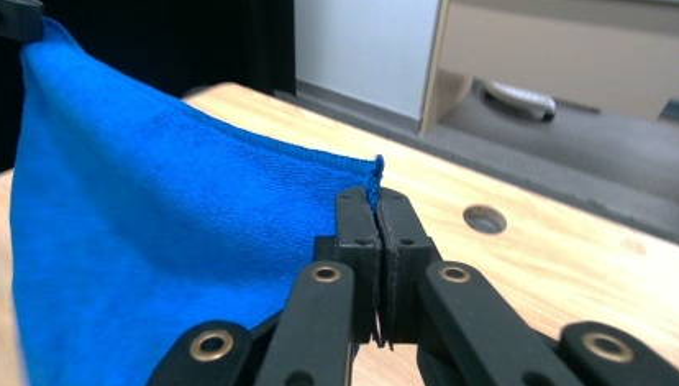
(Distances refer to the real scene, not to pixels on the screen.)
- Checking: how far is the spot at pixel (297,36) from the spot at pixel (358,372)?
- 186.1 centimetres
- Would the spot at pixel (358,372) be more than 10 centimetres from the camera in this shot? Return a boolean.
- true
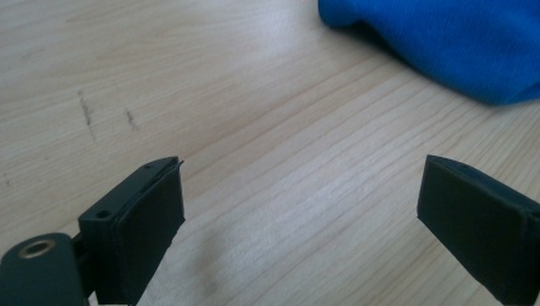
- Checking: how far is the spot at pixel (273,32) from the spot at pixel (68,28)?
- 15.0 centimetres
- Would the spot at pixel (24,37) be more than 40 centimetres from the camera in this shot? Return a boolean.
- false
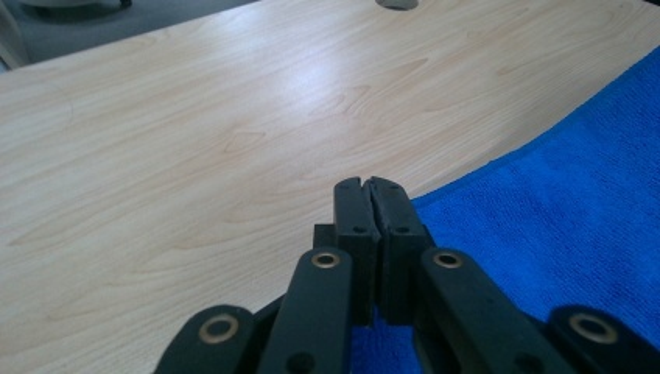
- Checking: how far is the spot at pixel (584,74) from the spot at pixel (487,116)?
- 12.4 centimetres
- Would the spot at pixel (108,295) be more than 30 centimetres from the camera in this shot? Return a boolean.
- false
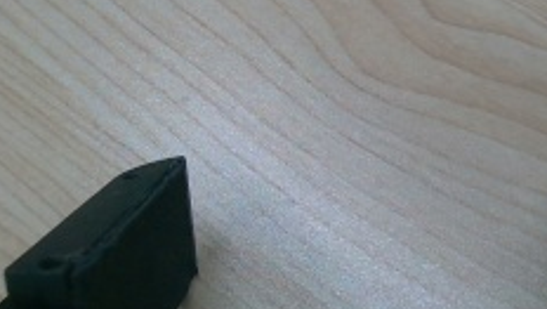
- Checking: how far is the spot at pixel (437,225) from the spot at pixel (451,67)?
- 4.1 centimetres
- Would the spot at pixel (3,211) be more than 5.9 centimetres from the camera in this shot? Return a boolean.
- true
